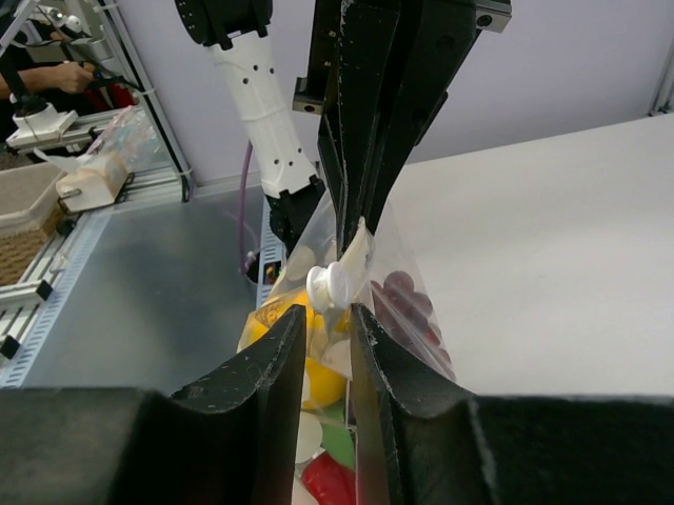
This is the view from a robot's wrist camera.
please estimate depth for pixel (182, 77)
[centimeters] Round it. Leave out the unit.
75
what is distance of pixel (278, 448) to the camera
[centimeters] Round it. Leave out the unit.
8
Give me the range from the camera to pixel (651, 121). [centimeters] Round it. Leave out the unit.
80
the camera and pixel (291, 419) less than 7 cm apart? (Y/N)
N
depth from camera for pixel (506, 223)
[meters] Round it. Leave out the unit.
0.66
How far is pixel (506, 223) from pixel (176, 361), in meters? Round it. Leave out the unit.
0.54
